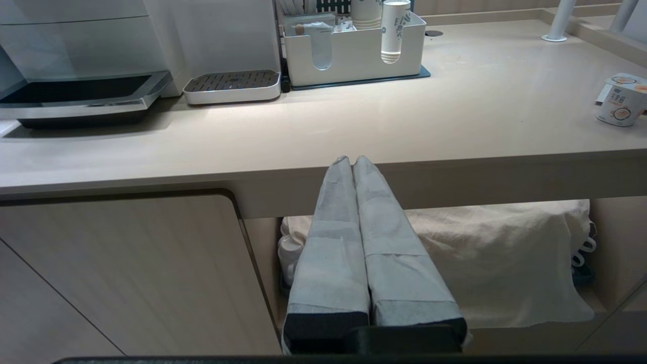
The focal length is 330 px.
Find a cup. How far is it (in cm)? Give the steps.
Pixel: (624, 100)
Endpoints: (619, 127), (628, 74)
Span in pixels = sqrt((628 - 619)**2 + (127 - 74)**2) = 54 px
Actual span ~ 8.1 cm
Depth = focal length * actual span / span in pixels = 330 * 8.1 / 54 = 49.5 cm
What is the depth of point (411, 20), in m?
0.694
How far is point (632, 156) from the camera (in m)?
0.475
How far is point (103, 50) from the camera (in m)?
0.621
